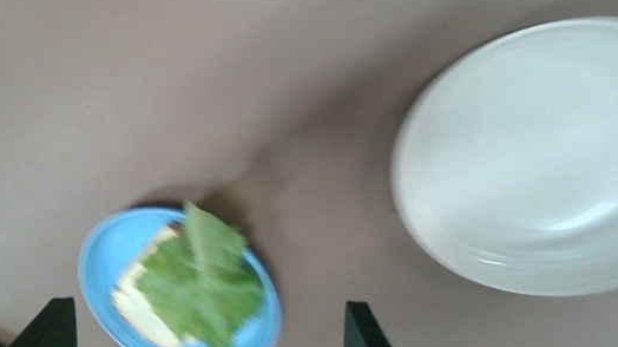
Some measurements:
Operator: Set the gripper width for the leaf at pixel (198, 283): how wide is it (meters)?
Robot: I'd put it at 0.106 m.
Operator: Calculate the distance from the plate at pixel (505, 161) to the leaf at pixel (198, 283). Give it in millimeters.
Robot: It's about 258 mm.
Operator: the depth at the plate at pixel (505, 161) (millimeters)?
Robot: Depth: 324 mm.
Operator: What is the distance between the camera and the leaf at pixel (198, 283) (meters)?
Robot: 0.390 m, roughly.
